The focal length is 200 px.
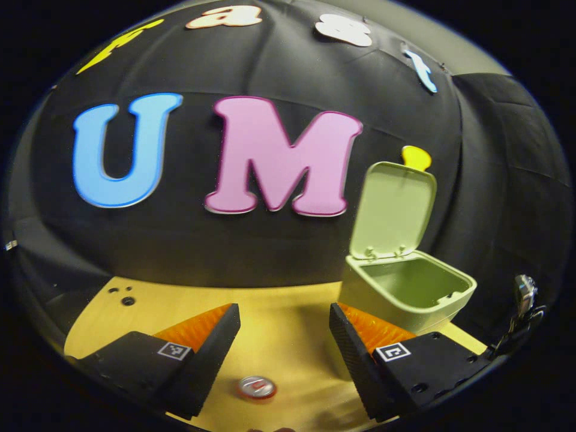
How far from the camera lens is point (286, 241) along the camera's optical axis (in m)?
0.524

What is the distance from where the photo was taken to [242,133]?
394 millimetres

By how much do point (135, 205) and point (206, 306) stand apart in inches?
15.39

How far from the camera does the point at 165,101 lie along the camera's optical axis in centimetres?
31.5

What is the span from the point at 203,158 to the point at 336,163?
32.4 centimetres

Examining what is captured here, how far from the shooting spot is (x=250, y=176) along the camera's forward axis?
43.5cm

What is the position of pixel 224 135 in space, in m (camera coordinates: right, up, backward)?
(-0.144, 0.211, -0.387)

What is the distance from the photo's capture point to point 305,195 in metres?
0.474

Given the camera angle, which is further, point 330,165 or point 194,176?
point 330,165

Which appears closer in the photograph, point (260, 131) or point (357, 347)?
point (357, 347)

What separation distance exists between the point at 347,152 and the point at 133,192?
1.844ft

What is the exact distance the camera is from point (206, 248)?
0.484 metres

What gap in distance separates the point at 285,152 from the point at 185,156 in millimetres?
236

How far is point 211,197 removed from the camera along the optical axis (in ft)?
1.413

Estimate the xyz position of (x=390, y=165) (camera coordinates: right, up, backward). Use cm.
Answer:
(16.3, 9.2, -26.4)

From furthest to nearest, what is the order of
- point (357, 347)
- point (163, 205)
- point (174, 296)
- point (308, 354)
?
1. point (174, 296)
2. point (163, 205)
3. point (308, 354)
4. point (357, 347)

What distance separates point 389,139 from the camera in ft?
1.531

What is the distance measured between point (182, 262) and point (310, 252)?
0.385m

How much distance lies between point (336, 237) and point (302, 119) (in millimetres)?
373

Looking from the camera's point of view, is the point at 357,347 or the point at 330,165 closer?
the point at 357,347

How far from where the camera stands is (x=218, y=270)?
0.529m

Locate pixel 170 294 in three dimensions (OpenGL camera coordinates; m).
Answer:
(-0.392, -0.294, -0.505)

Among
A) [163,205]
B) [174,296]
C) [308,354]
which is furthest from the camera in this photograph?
[174,296]
